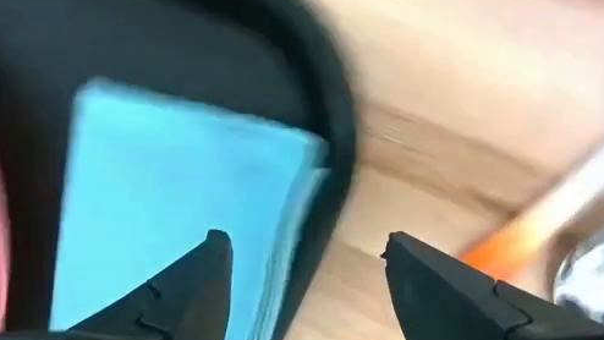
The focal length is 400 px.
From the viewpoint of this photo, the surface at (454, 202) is 0.179 m away.
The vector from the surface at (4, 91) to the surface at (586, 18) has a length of 0.265 m.
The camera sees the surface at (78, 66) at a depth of 0.187 m.
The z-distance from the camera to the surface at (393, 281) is 0.100 m.
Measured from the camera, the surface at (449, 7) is 0.167 m away.
